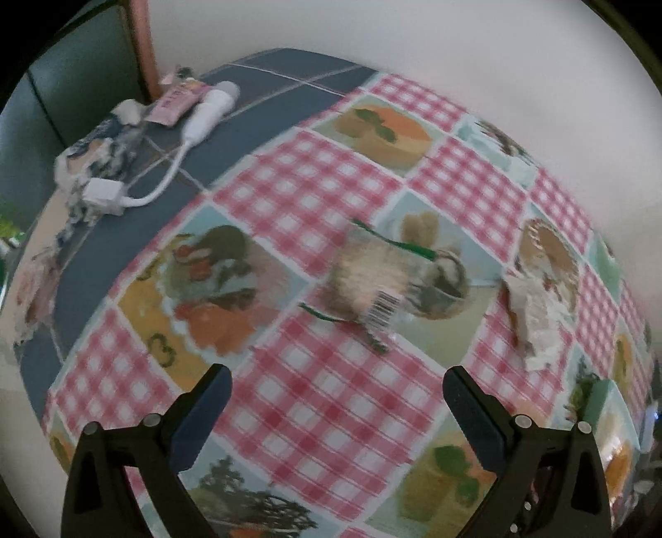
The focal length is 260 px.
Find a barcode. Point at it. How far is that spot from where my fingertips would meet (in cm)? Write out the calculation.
Where the fingertips would meet: at (334, 357), depth ≈ 13.1 cm
Barcode: at (384, 305), depth ≈ 15.5 cm
Forward = object depth − fingertip depth = 15.5 − 13.1 = 2.4 cm
Right of the fingertips ≈ 3.1 cm
Down from the fingertips ≈ -2.6 cm
Distance = √(forward² + right² + down²) = √(2.4² + 3.1² + (-2.6)²) = 4.7 cm
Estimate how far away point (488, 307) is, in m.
0.184
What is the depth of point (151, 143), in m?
0.215
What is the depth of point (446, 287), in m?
0.186
